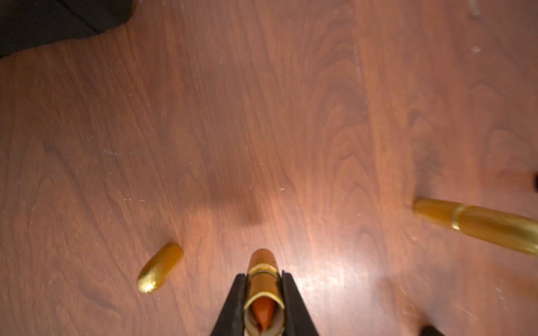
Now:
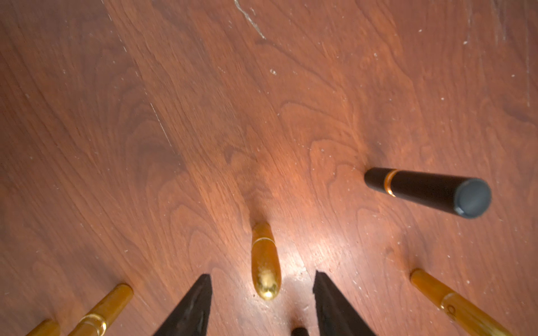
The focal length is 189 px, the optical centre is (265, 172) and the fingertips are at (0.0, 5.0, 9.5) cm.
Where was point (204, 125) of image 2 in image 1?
[399, 81]
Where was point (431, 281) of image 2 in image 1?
out of view
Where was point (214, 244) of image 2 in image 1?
[372, 207]
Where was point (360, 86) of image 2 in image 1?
out of view
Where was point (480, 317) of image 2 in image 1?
out of view
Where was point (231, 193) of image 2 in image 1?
[404, 158]
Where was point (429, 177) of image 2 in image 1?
out of view
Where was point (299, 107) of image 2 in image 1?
[491, 91]
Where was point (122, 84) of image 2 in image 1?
[334, 17]
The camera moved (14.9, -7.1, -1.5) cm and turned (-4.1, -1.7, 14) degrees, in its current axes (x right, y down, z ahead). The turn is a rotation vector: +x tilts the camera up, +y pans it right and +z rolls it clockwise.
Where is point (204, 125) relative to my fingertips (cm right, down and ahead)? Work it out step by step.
Same point in image 1: (399, 81)
Lens distortion: small
With the camera's turn undone = (399, 81) rotated by (4.1, 1.7, -14) degrees = (384, 29)
Disparity in x = 384 - 204 = 180 px
Pixels from centre = 384 - 265 = 119 px
Depth = (focal length · move right - pixels from centre · move ahead) / disparity = (189 · 14.9 - 119 · (-1.5)) / 180 = (2816.1 - (-178.5)) / 180 = 2994.6 / 180 = 16.6 cm
Right of the camera ≈ -5.3 cm
Down from the camera ≈ -3.9 cm
Offset = (right, down, depth) - fingertips = (-5.3, -3.9, 16.6) - (0.0, 5.0, 9.5) = (-5.3, -8.9, 7.1) cm
Between the fingers? no
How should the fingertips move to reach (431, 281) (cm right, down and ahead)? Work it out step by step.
Same point in image 1: out of view, so can't triangulate
Estimated depth ≈ 17.6 cm
Right of the camera ≈ 15.6 cm
Down from the camera ≈ 9.5 cm
Offset = (right, down, depth) - fingertips = (15.6, 9.5, 17.6) - (0.0, 5.0, 9.5) = (15.6, 4.5, 8.1) cm
Between the fingers? no
